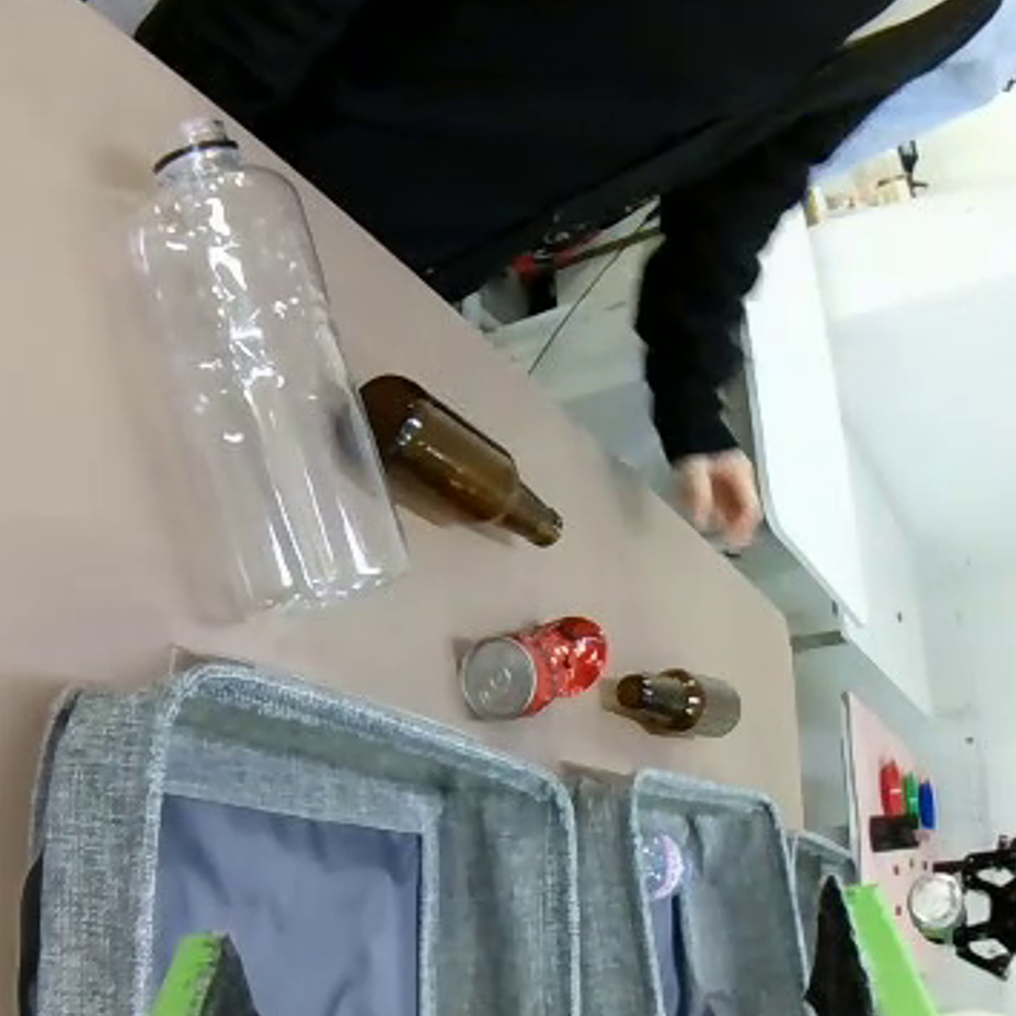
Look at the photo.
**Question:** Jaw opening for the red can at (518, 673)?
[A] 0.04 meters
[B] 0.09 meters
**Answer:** A

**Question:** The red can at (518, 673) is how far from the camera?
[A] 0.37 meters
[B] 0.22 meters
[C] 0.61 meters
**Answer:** C

